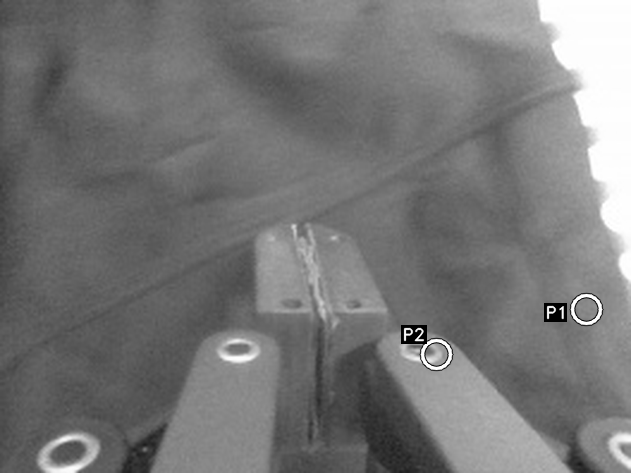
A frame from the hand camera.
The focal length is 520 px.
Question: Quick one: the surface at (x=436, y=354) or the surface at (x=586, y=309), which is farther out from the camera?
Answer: The surface at (x=586, y=309)

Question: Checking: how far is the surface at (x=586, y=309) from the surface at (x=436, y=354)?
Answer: 128 millimetres

